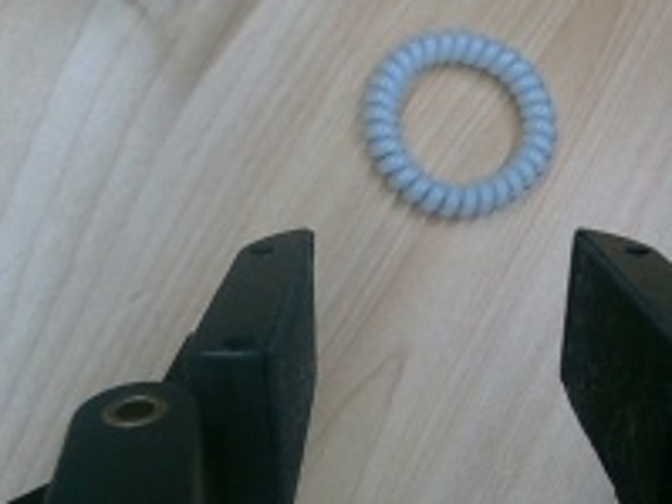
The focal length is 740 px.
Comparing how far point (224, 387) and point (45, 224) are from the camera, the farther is point (45, 224).
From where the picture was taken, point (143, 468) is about 0.068 m away.
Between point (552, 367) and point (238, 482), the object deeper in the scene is point (552, 367).
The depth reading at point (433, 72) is 0.207 m.
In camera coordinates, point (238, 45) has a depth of 0.205 m.
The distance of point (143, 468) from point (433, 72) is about 0.162 m.
